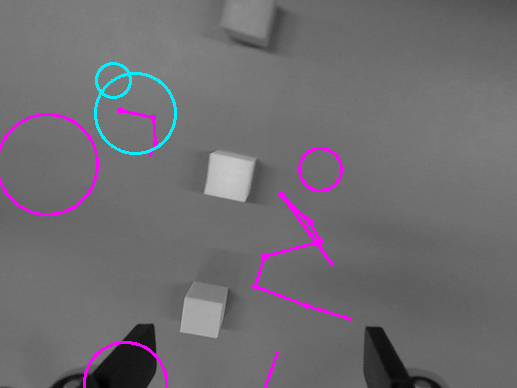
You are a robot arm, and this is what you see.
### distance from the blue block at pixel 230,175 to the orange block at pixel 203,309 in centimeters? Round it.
22

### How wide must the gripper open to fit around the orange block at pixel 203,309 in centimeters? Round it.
7

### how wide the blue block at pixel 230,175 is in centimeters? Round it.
7

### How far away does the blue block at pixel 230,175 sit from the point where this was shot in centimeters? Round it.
51

